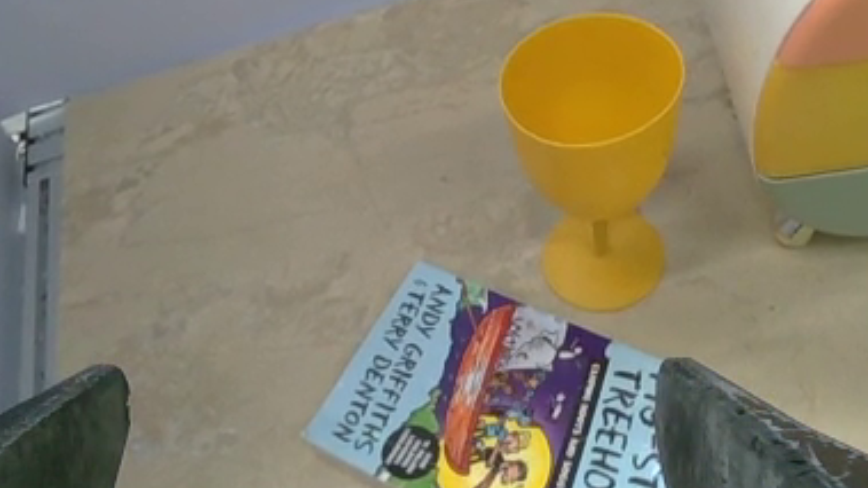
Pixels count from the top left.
Determine the left-right offset of the book at 488,408 from the fingertips. Answer in a sentence.
To be in line with the book at 488,408, the fingertips should slide 3.8cm to the right.

